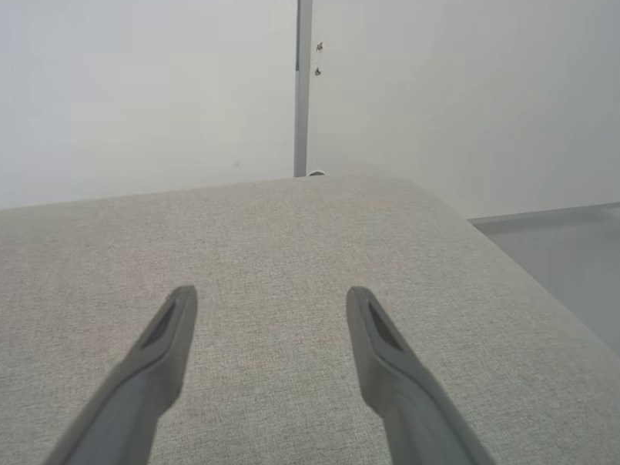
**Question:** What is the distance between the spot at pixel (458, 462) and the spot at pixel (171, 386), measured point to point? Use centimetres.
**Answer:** 5.8

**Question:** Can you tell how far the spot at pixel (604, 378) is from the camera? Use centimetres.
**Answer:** 25.1

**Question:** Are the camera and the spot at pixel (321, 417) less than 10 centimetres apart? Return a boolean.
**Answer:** False

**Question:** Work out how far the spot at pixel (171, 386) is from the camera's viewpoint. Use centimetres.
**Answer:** 7.9

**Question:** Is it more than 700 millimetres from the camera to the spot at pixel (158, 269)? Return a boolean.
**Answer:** False

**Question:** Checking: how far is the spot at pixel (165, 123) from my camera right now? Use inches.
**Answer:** 22.2

